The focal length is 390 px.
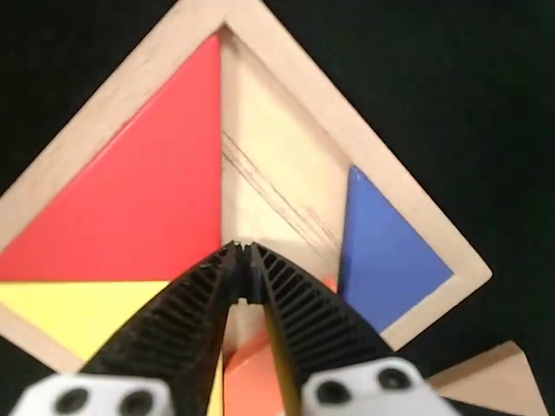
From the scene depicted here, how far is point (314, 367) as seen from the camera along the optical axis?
0.08 meters

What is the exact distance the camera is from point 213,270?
0.11 metres

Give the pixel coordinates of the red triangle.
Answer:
(131,191)

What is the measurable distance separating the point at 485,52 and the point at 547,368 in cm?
12.2

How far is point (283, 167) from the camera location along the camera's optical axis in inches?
4.76

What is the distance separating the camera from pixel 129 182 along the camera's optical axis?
115 millimetres

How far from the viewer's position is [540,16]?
112mm

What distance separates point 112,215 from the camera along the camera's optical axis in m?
0.12

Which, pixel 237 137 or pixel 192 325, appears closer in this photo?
pixel 192 325

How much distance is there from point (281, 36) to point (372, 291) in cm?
8.4

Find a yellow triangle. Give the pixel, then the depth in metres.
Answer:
(79, 307), 0.124 metres

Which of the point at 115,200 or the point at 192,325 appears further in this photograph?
the point at 115,200

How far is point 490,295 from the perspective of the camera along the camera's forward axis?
13.9 centimetres

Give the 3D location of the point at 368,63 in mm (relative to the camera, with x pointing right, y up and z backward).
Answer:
(27, 40, -113)

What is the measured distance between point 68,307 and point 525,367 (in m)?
0.16

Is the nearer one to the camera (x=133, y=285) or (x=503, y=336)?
(x=133, y=285)

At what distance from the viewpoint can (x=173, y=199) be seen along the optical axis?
11.8 cm

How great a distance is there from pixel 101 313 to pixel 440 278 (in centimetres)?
11.0

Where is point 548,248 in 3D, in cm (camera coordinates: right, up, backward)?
(9.4, -1.6, -13.5)

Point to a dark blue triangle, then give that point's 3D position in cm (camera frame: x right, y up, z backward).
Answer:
[386, 251], at (3.6, -1.6, -12.6)
